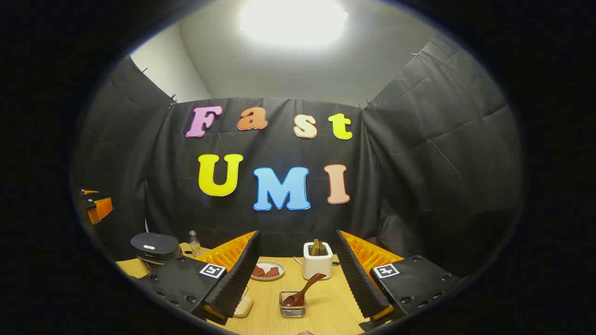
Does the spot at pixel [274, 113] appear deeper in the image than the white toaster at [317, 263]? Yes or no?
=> yes
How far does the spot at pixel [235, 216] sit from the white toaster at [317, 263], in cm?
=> 61.5 centimeters
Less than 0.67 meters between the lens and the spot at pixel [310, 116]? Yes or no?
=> no
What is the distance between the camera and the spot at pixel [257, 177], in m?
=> 0.934 meters
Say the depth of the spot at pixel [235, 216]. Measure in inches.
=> 33.6 inches
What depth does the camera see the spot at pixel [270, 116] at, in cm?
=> 107.9 centimeters
